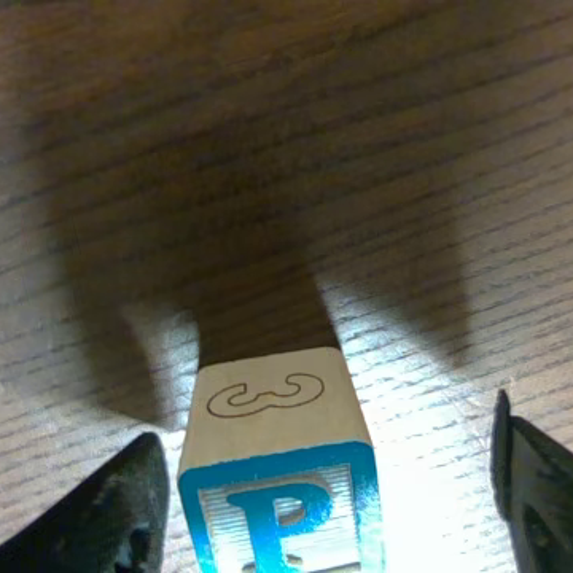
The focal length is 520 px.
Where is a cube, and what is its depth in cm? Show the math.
Location: (279, 487)
Opposite edges: (181, 470), (373, 458)
Apparent size = sqrt((373 - 181)^2 + (470 - 458)^2) = 192 px
Real size ≈ 2.8 cm
Depth = focal length * real size / apparent size = 520 * 2.8 / 192 = 7.6 cm
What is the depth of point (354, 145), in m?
0.091
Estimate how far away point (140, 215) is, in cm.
9.1
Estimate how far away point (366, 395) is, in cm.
10.9
